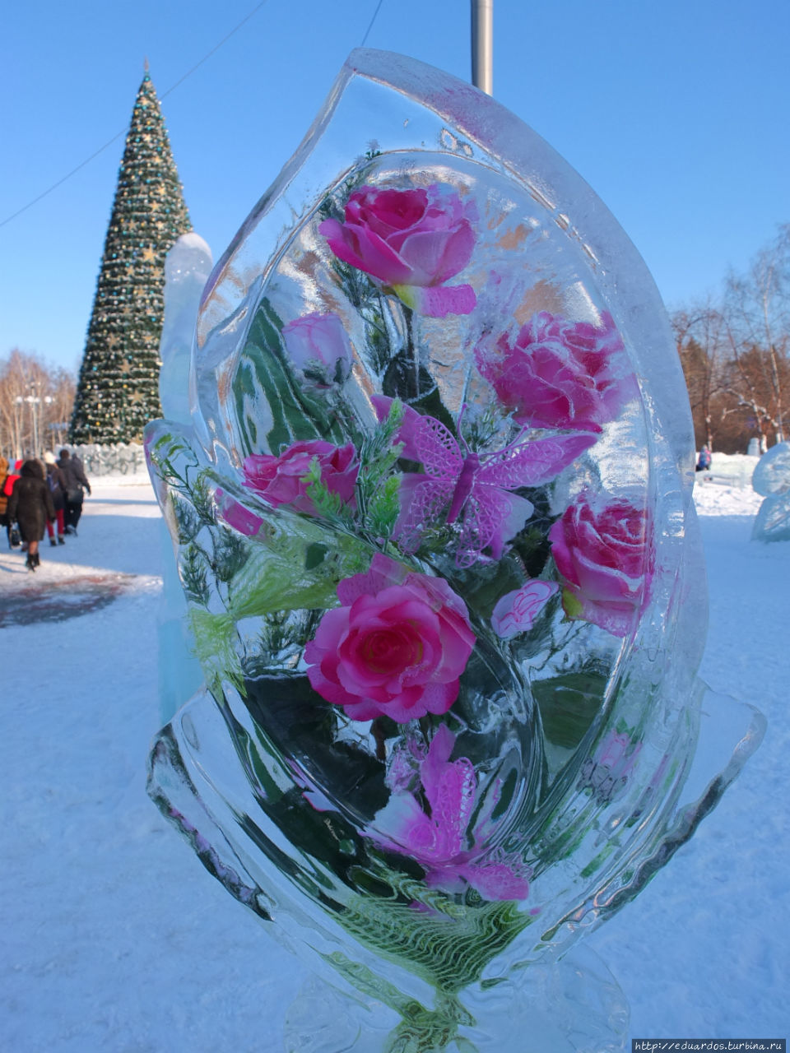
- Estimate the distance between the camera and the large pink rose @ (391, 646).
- 62.9 centimetres.
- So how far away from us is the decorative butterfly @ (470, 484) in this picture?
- 66.1 centimetres.
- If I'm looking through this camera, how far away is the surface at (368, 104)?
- 67.5 centimetres.
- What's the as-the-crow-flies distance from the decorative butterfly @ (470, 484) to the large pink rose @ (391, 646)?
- 11.6 centimetres.
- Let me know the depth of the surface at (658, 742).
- 67.8 centimetres.
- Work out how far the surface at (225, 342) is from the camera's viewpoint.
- 68.4 centimetres.
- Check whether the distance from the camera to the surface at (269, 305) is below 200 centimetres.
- Yep.
